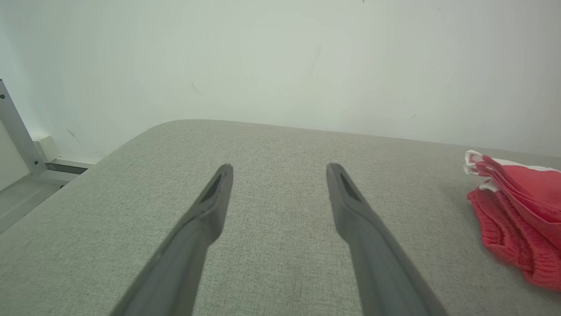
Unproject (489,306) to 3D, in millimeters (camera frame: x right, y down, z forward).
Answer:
(176, 124, 186)

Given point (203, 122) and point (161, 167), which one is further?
point (203, 122)

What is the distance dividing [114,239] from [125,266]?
0.126 feet

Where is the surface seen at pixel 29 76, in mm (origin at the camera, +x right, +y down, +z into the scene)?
(-788, -257, 690)

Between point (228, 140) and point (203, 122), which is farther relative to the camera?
point (203, 122)

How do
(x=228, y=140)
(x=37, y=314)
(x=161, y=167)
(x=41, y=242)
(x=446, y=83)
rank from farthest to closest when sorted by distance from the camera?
(x=446, y=83) > (x=228, y=140) > (x=161, y=167) > (x=41, y=242) > (x=37, y=314)

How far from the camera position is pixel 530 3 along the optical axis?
476 millimetres

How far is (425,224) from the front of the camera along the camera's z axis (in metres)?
0.25

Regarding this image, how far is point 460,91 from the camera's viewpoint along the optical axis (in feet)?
1.89

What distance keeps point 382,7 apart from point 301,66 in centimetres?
21.2

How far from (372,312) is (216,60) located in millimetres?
646

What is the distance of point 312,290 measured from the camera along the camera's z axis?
0.631ft

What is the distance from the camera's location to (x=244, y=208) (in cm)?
26.1

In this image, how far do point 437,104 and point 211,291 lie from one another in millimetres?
659

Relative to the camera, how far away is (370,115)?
630mm

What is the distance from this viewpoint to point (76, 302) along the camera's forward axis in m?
0.17

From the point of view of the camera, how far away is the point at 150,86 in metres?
0.66

